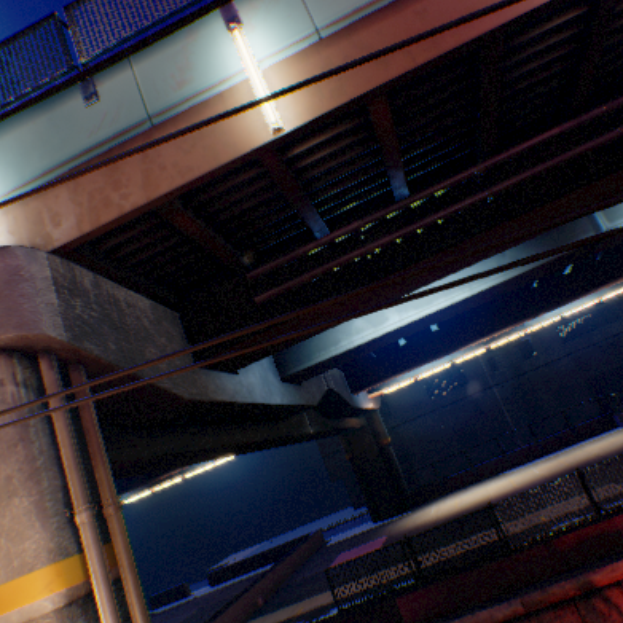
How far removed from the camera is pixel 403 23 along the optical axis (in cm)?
707

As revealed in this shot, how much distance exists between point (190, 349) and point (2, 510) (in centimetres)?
478

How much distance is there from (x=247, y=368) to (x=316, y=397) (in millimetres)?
6096

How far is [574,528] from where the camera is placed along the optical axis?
12663mm

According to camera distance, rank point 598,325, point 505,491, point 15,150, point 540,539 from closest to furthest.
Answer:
point 15,150
point 540,539
point 505,491
point 598,325

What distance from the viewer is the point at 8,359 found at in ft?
23.0

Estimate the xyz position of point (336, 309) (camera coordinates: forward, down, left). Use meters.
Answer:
(10.94, -0.03, -0.59)

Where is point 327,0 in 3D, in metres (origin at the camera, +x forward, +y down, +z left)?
(7.43, -4.51, -0.26)

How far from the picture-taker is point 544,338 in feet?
144

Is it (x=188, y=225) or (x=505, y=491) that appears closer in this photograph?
(x=188, y=225)

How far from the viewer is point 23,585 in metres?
6.17

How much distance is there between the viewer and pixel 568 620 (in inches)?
477

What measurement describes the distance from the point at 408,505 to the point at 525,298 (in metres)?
17.1

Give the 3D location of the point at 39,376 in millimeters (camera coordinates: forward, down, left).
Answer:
(7276, 901, 3706)

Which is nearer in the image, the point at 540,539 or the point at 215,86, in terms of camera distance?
the point at 215,86

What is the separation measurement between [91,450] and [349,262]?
17.9ft

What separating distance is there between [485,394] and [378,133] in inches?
1592

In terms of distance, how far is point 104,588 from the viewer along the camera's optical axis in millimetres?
6418

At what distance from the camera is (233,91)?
25.0 ft

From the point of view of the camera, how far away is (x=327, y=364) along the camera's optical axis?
53.9 feet

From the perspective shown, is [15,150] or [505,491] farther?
[505,491]

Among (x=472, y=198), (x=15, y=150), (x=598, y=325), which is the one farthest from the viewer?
(x=598, y=325)

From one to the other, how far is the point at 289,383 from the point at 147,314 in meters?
7.53
